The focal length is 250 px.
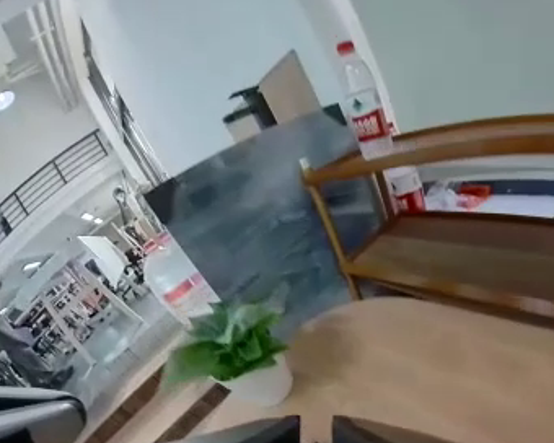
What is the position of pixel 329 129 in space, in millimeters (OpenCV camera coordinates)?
(126, -235, 622)

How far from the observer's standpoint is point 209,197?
1.556 feet

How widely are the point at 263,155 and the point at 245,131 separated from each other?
679 millimetres

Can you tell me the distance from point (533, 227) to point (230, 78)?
1133mm

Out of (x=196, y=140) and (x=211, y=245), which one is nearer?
(x=211, y=245)

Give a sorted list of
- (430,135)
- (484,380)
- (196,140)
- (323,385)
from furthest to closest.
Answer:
(196,140) > (430,135) > (323,385) > (484,380)

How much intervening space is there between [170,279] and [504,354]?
1.38 meters

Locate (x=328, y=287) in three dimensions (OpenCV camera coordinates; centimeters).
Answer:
(13.1, 16.7, 60.6)

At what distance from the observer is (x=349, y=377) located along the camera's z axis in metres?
0.29

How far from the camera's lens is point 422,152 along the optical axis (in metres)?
0.30

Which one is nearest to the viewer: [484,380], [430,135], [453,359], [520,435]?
[520,435]

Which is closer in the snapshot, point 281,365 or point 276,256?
point 281,365

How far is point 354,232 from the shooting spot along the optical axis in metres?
0.65

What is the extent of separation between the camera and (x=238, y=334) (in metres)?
0.25

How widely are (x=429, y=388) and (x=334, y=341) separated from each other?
0.18m

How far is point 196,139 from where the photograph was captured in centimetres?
166.9

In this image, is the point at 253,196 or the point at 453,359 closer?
the point at 453,359

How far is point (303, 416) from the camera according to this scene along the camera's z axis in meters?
0.27

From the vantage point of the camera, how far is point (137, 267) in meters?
2.96

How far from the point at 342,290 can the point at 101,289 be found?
1803 mm

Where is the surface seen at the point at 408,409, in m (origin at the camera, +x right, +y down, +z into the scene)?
(0.154, 0.217, 0.207)

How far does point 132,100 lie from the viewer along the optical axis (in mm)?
2323

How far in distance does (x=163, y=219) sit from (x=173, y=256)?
948 millimetres
